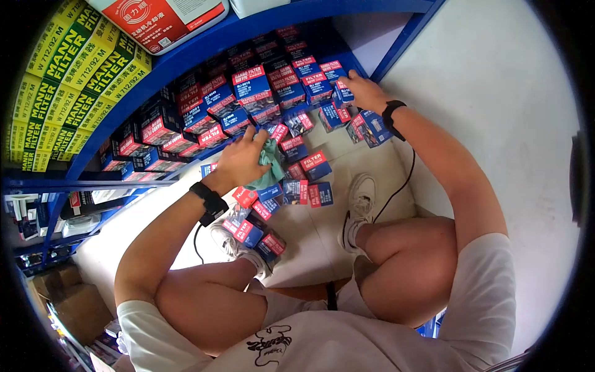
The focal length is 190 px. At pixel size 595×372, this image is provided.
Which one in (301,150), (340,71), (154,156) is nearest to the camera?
(154,156)

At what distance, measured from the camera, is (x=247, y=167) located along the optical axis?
0.361 metres

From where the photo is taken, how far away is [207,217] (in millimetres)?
342

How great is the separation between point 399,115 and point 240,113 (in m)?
0.405

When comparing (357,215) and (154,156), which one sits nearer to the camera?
(154,156)

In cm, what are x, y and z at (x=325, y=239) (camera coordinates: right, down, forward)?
(11.5, 22.4, 67.0)

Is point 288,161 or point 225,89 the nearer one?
point 225,89

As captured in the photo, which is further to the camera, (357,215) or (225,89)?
(357,215)

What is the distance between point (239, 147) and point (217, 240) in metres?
0.423

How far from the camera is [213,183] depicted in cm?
32.1

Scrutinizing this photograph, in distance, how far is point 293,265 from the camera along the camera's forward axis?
66.9 cm

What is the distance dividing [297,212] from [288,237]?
0.328 feet

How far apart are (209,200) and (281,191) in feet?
0.856

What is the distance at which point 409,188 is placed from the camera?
65.8 cm

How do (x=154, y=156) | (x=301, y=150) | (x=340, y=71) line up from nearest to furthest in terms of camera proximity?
(x=154, y=156) → (x=340, y=71) → (x=301, y=150)

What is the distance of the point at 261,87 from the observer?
1.265 feet

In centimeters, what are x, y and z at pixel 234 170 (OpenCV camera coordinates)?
(-11.3, -1.7, 34.5)

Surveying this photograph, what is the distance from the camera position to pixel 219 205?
1.167 ft

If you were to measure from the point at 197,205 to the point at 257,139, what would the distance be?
178mm

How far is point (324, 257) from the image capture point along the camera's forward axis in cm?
66.8

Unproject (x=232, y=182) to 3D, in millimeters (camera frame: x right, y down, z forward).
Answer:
(-115, 7, 345)

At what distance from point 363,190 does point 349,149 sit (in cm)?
16.0

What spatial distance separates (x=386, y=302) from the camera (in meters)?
0.233
